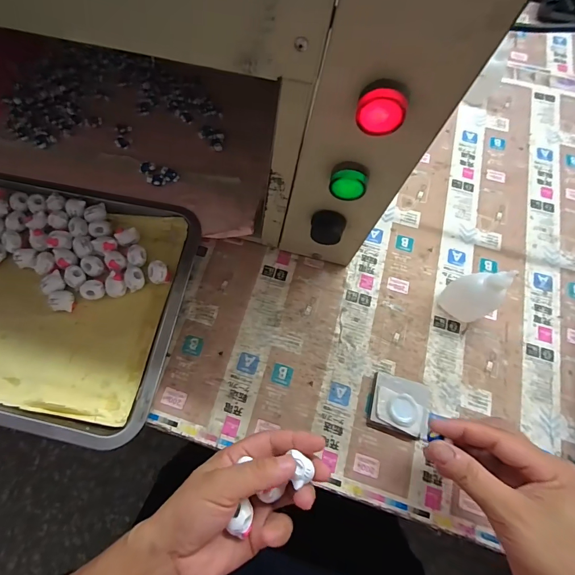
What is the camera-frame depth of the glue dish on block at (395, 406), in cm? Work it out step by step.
Edges: (371, 398), (429, 415)
Actual span across the line of sight ≈ 5.8 cm
Apparent span = √((429 − 371)² + (415 − 398)²) = 60 px
Focal length ≈ 360 px
Depth = focal length × actual span ÷ apparent span = 360 × 5.8 ÷ 60 = 34.8 cm
